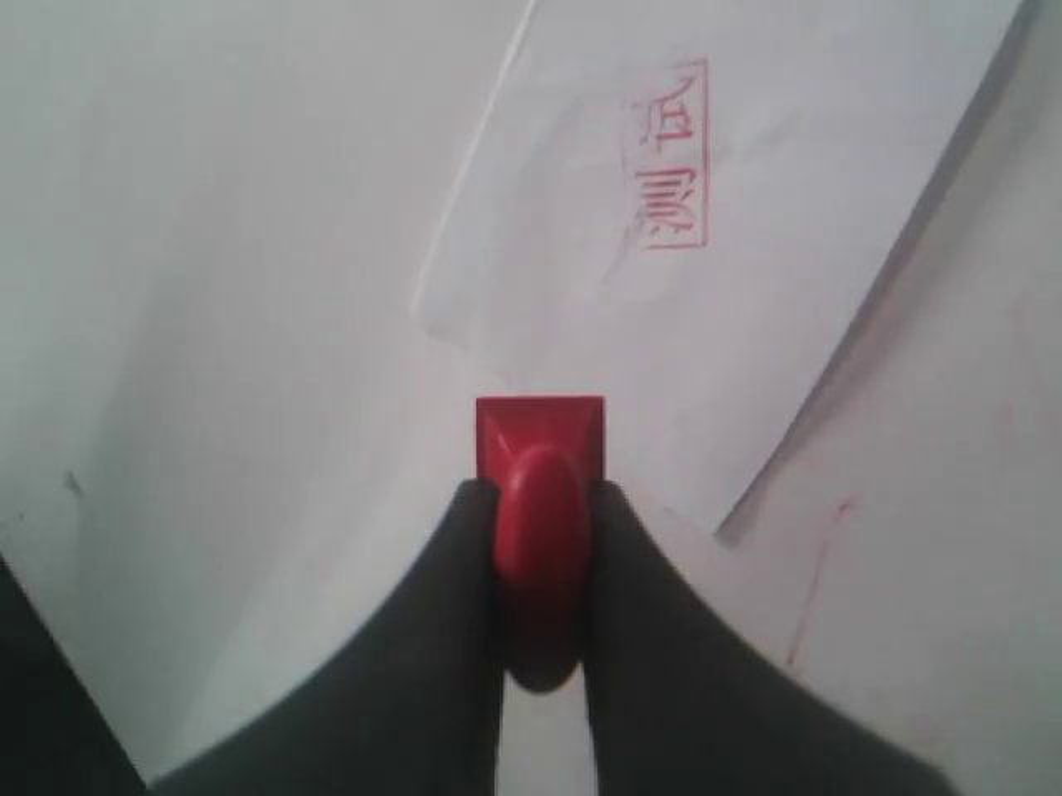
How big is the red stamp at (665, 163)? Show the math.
Physical size ≈ 3.9 cm
Edges: (665, 68), (665, 247)
Size in the image = 247 − 68 = 179 px
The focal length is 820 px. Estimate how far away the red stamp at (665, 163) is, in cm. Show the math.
Distance = focal length × physical size / size in the image = 820 × 3.9 / 179 = 17.9 cm
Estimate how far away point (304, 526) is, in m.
0.249
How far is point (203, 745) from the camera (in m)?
0.287
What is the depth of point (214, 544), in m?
0.273
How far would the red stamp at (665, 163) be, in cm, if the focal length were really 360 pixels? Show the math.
Distance = focal length × physical size / size in the image = 360 × 3.9 / 179 = 7.8 cm
